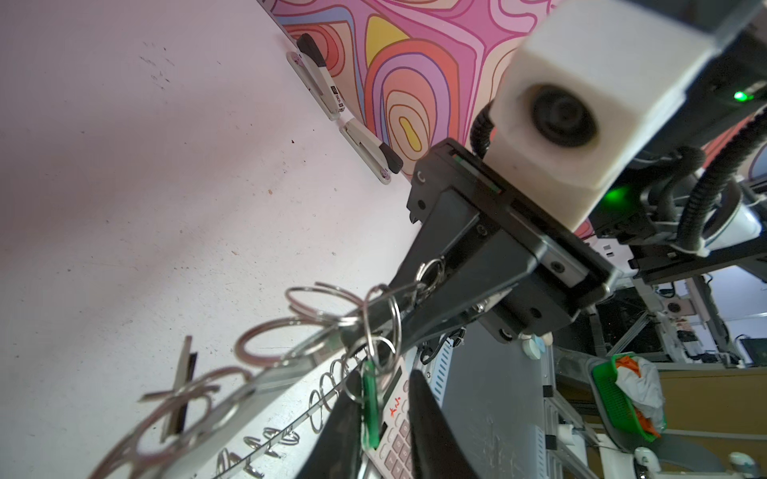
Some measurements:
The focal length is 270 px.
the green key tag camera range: 8 centimetres
